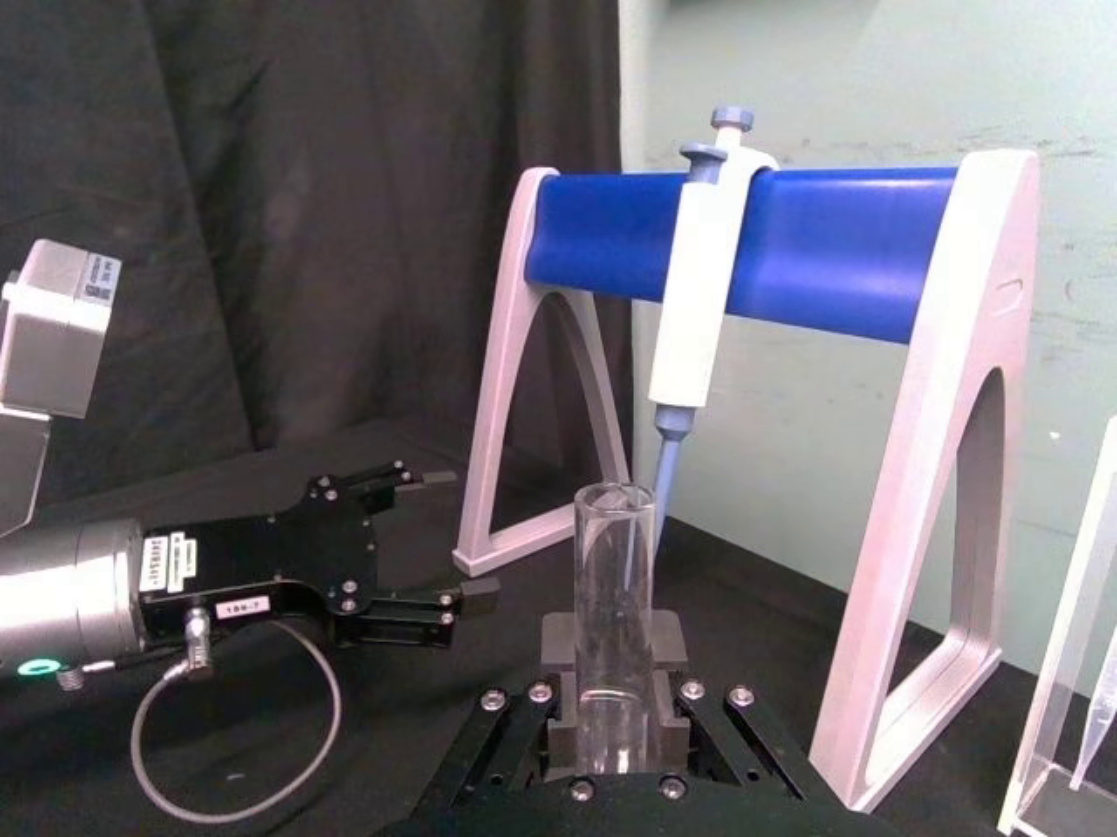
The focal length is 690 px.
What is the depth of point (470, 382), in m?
0.825
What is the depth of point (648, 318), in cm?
89.9
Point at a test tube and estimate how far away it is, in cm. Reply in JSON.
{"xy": [615, 558], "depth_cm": 14.0}
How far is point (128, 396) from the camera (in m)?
0.616
